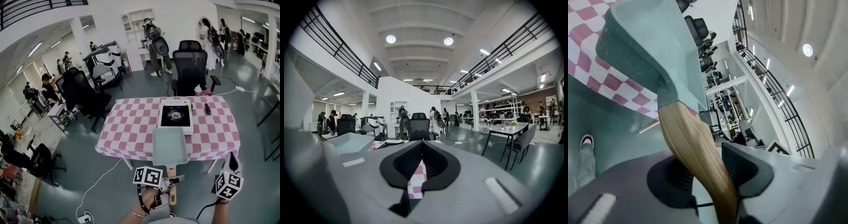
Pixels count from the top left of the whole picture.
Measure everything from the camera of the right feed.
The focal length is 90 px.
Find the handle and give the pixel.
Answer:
(696, 153)

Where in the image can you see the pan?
[653,39]

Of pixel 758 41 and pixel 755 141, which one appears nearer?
pixel 755 141

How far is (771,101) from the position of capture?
310.1 centimetres

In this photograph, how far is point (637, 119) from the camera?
90.8cm

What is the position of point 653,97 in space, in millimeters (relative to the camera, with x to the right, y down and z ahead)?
(-253, -65, 360)

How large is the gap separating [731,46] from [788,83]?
4.82 meters

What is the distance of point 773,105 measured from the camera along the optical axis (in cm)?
302.9

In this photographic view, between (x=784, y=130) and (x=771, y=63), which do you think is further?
(x=771, y=63)

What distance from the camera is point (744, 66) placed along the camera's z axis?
4.27m

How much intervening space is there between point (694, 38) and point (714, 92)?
11.669ft

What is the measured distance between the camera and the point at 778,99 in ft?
11.00

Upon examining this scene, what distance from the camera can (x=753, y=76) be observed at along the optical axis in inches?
148.11

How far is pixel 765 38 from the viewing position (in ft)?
14.60

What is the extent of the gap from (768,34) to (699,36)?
7678mm

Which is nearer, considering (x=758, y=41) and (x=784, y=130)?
(x=784, y=130)

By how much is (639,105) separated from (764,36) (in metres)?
8.79

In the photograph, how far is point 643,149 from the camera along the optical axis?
880mm

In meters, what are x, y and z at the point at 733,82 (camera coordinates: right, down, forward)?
(1.345, -1.561, 4.167)
